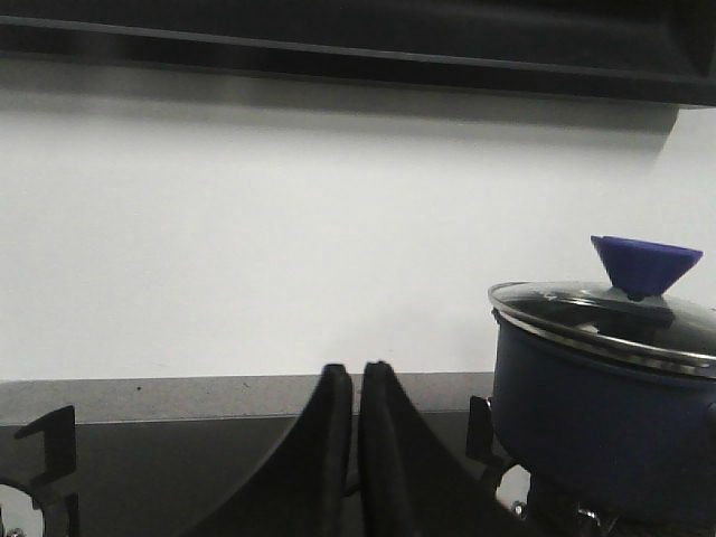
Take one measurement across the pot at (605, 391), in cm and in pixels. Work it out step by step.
Actual size ≈ 14.7 cm
Edges: (602, 237), (602, 509)
Size in the image = 509 - 237 = 272 px
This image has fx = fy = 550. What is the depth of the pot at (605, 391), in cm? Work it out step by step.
Depth = focal length × actual size / size in the image = 550 × 14.7 / 272 = 29.7 cm
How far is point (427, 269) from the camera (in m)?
0.591
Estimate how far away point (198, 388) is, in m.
0.549
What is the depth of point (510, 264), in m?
0.606
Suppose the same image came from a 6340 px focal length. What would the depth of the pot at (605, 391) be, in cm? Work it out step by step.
Depth = focal length × actual size / size in the image = 6340 × 14.7 / 272 = 342.6 cm
